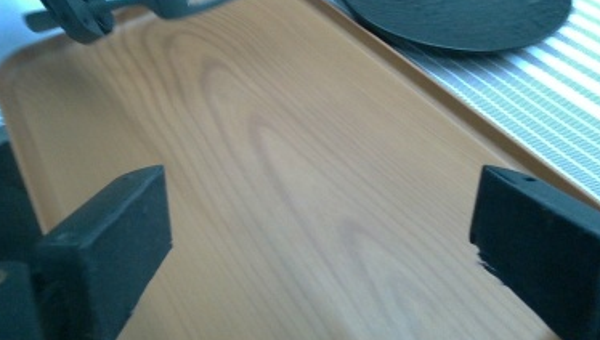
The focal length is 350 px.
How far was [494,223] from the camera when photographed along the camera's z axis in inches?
3.35

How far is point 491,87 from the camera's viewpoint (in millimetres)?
272

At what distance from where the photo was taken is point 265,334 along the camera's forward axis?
6.89 inches

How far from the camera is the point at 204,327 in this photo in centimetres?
17.6

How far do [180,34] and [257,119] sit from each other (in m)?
0.119

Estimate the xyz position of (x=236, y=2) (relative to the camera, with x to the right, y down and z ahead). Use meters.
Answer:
(-0.059, -0.157, 0.319)

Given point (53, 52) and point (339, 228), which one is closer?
point (339, 228)

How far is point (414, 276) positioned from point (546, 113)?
0.169 metres

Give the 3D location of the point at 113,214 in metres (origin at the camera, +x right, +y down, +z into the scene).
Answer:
(-0.037, 0.009, 0.068)

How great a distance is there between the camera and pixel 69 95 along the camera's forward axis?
0.257 m

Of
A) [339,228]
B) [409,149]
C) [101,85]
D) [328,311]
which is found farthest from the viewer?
[101,85]

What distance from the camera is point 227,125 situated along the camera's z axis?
0.800 ft

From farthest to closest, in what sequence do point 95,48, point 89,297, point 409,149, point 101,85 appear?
point 95,48
point 101,85
point 409,149
point 89,297

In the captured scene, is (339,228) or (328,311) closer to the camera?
(328,311)

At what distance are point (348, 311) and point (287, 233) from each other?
5.3cm

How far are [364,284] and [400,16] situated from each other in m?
0.227

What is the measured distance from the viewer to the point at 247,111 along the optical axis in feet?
0.822

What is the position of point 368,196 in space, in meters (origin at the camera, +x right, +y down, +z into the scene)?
(0.042, 0.016, 0.217)

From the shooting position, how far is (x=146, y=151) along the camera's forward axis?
0.232 metres

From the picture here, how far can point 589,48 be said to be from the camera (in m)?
0.295

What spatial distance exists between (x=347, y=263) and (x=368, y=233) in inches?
0.88

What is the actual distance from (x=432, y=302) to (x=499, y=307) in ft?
0.113

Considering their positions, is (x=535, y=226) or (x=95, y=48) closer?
(x=535, y=226)
